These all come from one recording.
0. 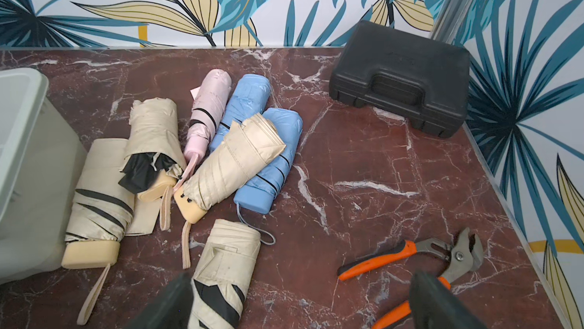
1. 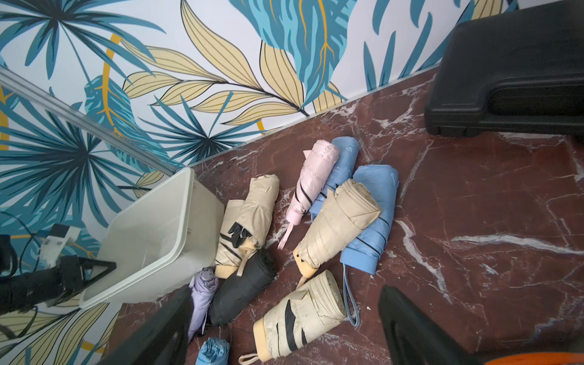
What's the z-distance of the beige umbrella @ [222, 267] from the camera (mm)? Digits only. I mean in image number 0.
306

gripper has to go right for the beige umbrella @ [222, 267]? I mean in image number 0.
No

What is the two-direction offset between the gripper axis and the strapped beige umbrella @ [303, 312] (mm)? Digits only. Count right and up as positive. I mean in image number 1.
22, -207

